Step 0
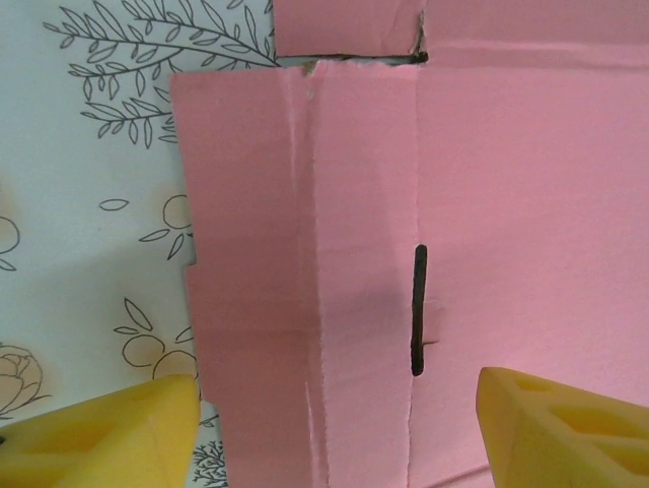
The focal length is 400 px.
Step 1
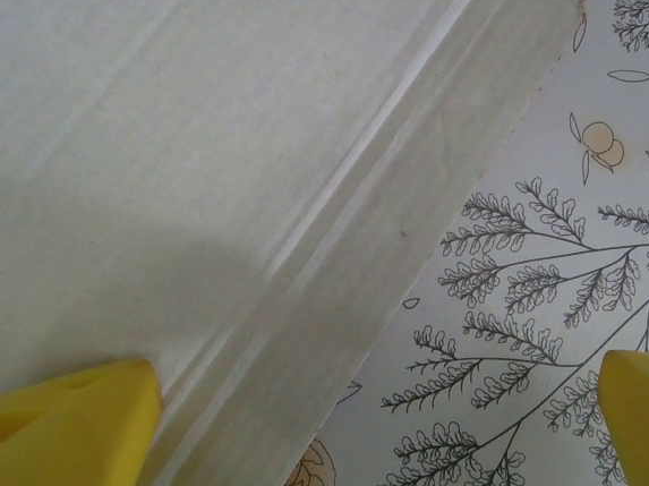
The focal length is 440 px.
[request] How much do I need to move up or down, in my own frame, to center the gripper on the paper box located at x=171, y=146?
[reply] 1.6 inches up relative to the gripper axis.
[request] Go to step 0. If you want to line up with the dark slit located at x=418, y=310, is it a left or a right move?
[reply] The answer is right.
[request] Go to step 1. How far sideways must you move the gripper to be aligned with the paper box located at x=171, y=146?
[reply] For the paper box located at x=171, y=146: 1.9 inches to the left.
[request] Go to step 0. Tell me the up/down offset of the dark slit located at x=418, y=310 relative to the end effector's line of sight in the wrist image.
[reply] Move 0.3 inches up.
